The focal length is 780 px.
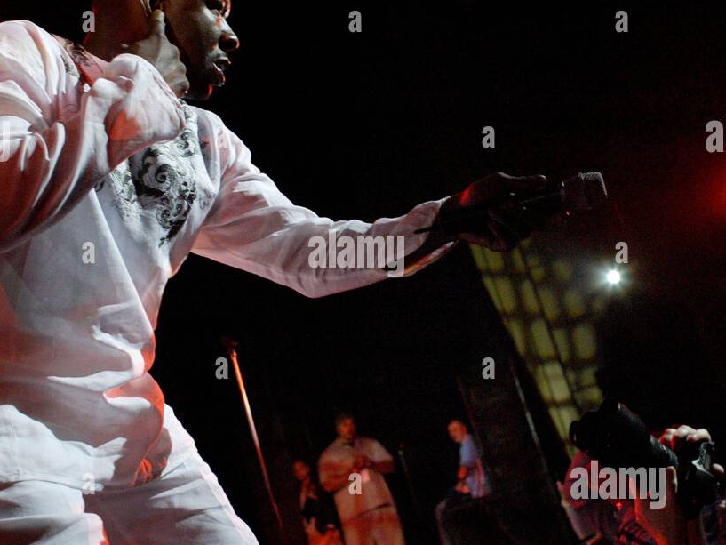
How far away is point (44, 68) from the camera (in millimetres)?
1524

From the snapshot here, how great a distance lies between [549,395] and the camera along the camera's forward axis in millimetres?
4299

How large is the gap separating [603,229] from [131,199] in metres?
2.86

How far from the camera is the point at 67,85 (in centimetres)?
157

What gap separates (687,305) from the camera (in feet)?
13.0

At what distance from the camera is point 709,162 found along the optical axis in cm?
374

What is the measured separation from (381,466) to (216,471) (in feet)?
4.07

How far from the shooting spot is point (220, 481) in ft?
16.4

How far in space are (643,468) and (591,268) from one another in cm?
222

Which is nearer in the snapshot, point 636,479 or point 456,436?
point 636,479

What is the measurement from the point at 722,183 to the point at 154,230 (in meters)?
3.11

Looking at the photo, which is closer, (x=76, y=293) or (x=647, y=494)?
(x=76, y=293)

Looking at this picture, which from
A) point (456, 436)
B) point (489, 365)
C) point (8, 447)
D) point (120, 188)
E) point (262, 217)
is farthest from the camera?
point (456, 436)

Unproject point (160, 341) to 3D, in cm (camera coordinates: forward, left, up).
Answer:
(449, 117, -40)

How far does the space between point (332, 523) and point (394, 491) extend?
608 millimetres

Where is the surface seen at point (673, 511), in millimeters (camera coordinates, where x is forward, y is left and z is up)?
(1838, -732, -564)

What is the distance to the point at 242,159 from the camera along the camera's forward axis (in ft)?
6.65

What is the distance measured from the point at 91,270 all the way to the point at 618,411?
119 centimetres

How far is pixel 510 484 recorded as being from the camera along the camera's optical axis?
4955 millimetres

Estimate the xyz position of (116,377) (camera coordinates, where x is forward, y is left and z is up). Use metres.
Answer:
(1.50, 0.47, -0.20)

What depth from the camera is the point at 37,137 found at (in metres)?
1.32

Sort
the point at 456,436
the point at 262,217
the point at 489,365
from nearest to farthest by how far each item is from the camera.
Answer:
the point at 262,217, the point at 489,365, the point at 456,436
